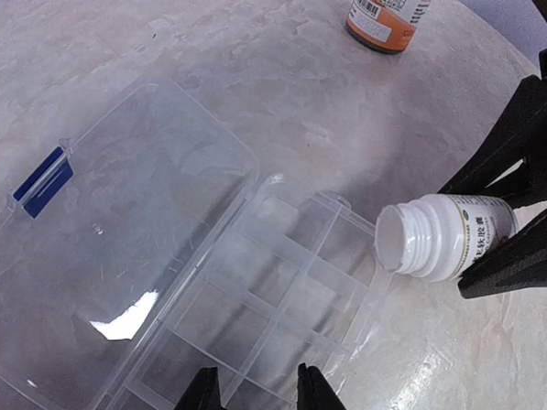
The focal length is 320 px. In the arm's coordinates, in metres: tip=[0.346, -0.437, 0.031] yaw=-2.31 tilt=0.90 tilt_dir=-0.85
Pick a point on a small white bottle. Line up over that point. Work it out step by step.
Small white bottle: at (432, 237)
Spot straight below the gripper: (250, 376)
Offset right in the image ≈ 0.056 m
Offset up in the image ≈ 0.042 m
Image right, in the arm's axes = (cos(yaw), sin(yaw)) = (cos(-2.31), sin(-2.31)) = (-0.674, -0.739)
Image up, in the arm's axes = (-sin(yaw), cos(yaw)) = (0.739, -0.674)
Move = offset right * image right + offset up * image up = 0.056 * (-0.674, -0.739) + 0.042 * (0.739, -0.674) = (-0.007, -0.070) m
New position = tip + move = (0.346, -0.437) + (-0.007, -0.070) = (0.339, -0.507) m
Distance to move = sqrt((-0.007)^2 + (-0.070)^2) = 0.070 m
Already lined up (within 0.02 m)? 0.070 >= 0.02, so no
